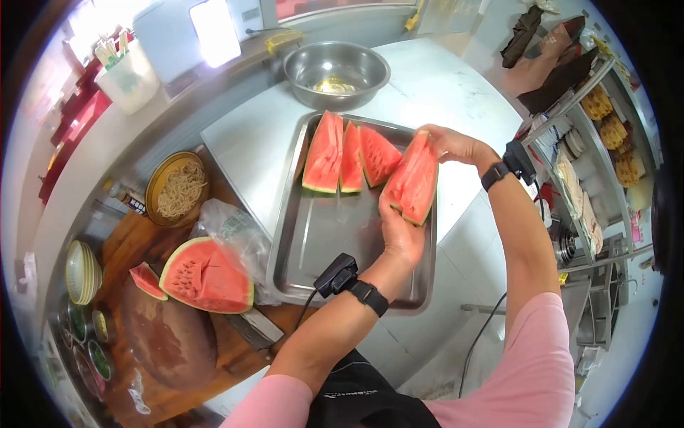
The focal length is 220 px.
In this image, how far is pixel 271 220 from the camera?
1.371 feet

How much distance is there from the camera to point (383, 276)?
0.282m

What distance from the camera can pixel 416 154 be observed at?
13.31 inches

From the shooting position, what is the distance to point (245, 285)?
39.1 cm

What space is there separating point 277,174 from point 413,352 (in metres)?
1.247

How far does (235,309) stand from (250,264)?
10.7 cm

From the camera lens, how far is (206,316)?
1.366ft

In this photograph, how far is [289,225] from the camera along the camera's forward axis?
387 millimetres

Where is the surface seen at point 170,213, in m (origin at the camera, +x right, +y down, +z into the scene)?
(-0.419, -0.016, 0.441)

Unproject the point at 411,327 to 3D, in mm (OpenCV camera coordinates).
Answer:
(452, 635, 1127)

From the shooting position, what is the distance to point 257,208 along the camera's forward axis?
42.3 centimetres

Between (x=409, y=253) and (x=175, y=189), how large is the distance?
0.528 m

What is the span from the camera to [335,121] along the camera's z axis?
393 mm

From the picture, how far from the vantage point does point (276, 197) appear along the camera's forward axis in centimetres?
43.5

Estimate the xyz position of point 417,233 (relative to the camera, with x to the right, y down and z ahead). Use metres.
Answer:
(0.135, 0.023, 0.338)
